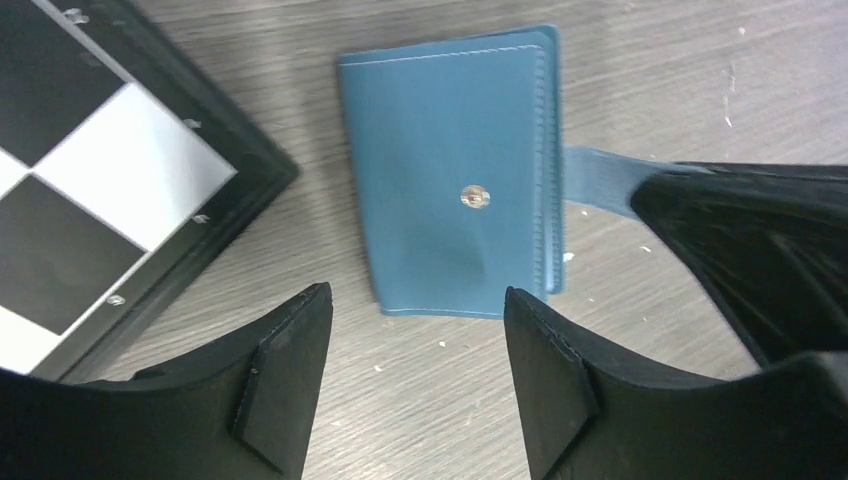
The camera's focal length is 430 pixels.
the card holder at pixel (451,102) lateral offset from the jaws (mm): 13 right
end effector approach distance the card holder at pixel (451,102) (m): 0.050
